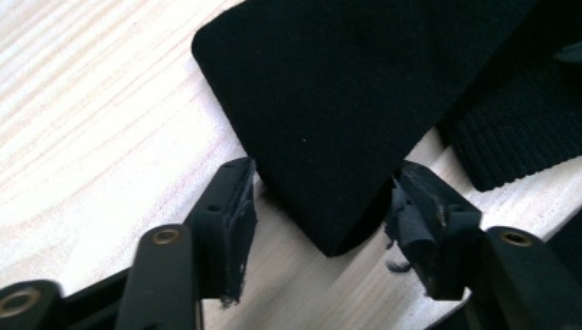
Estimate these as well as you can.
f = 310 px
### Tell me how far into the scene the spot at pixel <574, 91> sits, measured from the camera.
Approx. 4.4 inches.

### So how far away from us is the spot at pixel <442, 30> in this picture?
Approx. 4.1 inches.

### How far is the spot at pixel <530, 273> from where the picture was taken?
Approx. 2.1 inches.

